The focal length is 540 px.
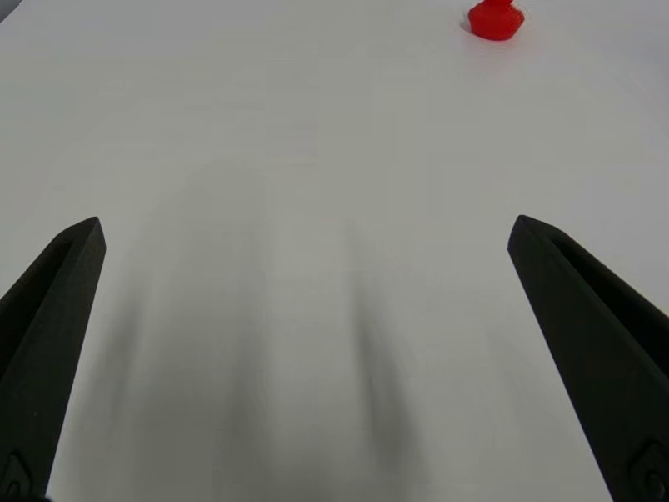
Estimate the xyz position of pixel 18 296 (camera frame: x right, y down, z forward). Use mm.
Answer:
(-54, 8, 87)

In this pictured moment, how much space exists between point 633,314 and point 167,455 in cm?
16.0

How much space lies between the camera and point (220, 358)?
0.22m

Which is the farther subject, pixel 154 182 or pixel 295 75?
pixel 295 75

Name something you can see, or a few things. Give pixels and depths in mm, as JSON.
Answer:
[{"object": "red duck", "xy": [494, 12], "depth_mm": 475}]

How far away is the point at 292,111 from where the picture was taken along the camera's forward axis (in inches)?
14.82

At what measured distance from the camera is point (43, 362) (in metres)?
0.08

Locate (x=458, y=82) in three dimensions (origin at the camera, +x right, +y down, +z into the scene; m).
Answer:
(0.093, -0.129, 0.424)

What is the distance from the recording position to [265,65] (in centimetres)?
42.6

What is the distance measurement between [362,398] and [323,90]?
257 millimetres

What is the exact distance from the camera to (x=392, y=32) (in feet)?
1.60

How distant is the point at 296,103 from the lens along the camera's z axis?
0.39 metres

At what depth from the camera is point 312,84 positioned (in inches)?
16.04

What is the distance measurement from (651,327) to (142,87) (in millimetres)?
379

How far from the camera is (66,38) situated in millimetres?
442

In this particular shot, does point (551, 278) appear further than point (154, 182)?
No

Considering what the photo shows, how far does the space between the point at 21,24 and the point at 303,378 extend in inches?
17.58
